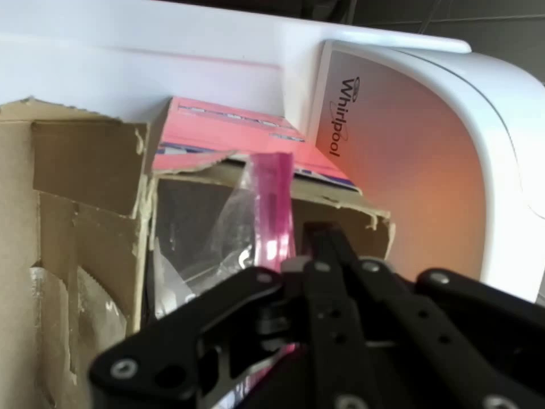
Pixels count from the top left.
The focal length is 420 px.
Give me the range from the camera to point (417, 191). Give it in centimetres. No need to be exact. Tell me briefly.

Measured from the camera, point (417, 191) is 29 cm away.

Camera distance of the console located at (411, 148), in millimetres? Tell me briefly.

The console located at (411, 148) lies at roughly 293 mm from the camera.

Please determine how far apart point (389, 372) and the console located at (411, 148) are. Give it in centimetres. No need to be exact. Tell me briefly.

The estimated distance from the console located at (411, 148) to point (389, 372) is 23 cm.

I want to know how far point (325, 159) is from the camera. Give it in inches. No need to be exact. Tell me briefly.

Relative to the camera, point (325, 159) sits at a depth of 10 in.

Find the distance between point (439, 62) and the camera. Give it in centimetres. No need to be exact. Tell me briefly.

The z-distance from the camera to point (439, 62) is 30 cm.

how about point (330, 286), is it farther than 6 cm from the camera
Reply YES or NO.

YES.

